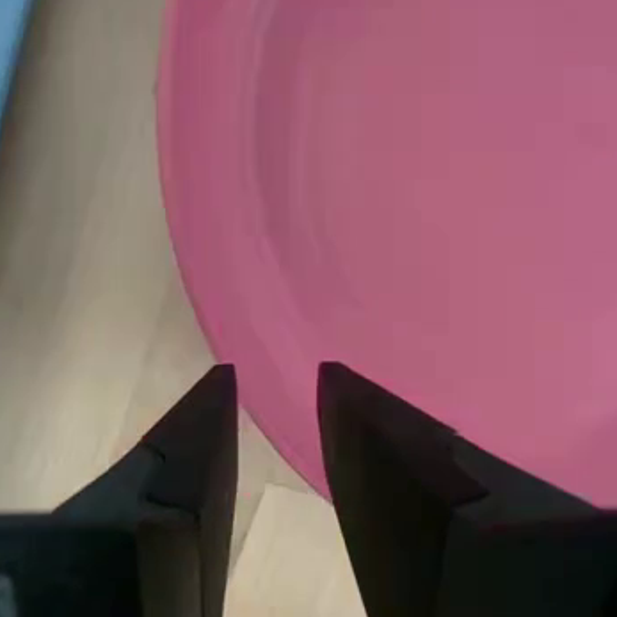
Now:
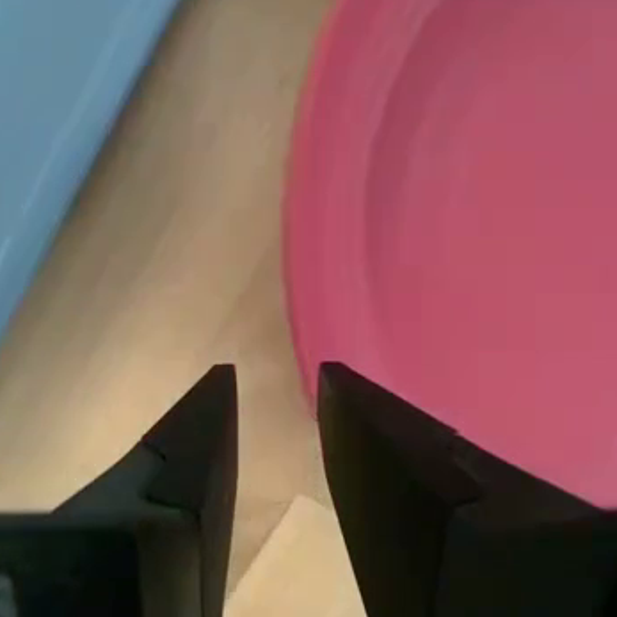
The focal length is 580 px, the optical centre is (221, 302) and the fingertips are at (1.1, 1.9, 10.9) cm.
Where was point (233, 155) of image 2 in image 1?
[120, 169]
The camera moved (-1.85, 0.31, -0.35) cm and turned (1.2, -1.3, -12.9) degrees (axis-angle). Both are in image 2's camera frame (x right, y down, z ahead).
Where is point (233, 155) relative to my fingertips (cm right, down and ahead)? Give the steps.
Same point in image 1: (120, 169)
Lens distortion: small
Without the rotation = (120, 169) rotated by (-1.2, 1.3, 12.9) degrees = (164, 164)
Shift in x = 164 - 233 = -69 px
Pixels from centre = 164 - 221 = -57 px
Depth = (focal length * move right - pixels from centre * move ahead) / shift = (580 * (-1.85) - (-57) * (-0.35)) / (-69) = (-1073 - 19.95) / (-69) = -1092.95 / (-69) = 15.8 cm
Right of the camera = (x - centre x) * depth / focal length = (233 - 221) * 15.8 / 580 = 0.3 cm
Down from the camera = (y - centre y) * depth / focal length = (155 - 302) * 15.8 / 580 = -4.0 cm
From the fingertips = (right, down, depth) - fingertips = (0.3, -4.0, 15.8) - (1.1, 1.9, 10.9) = (-0.8, -5.9, 4.9) cm
Between the fingers? no
